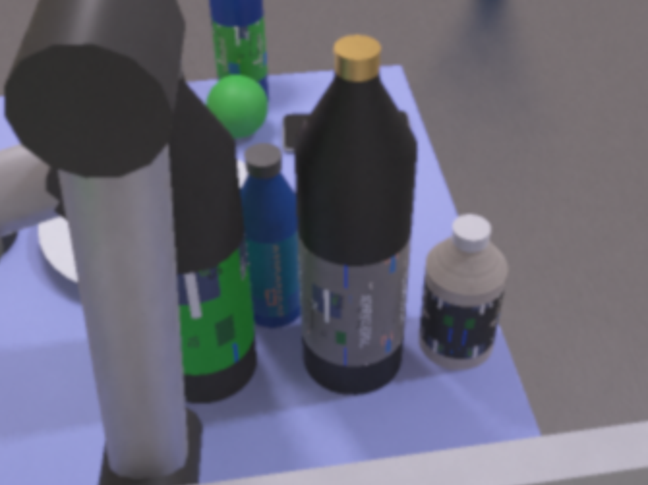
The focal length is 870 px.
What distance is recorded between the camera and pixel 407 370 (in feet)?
2.495

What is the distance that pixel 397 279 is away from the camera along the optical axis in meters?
0.664

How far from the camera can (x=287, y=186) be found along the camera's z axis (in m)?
0.715

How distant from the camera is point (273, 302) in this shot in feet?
2.538

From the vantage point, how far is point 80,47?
282 mm

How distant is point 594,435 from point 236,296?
0.372 m

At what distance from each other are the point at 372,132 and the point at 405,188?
0.053 meters

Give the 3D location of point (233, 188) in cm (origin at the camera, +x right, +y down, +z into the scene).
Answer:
(-6.3, -3.8, 61.4)

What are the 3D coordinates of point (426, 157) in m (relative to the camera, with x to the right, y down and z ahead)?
(0.116, -0.096, 0.977)

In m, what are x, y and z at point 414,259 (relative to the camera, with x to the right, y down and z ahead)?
(0.090, 0.017, 0.859)

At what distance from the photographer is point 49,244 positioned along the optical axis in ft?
2.802

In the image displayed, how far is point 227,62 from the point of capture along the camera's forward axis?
0.998 m

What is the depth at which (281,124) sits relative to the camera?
1025 millimetres

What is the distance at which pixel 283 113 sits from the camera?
3.420 ft
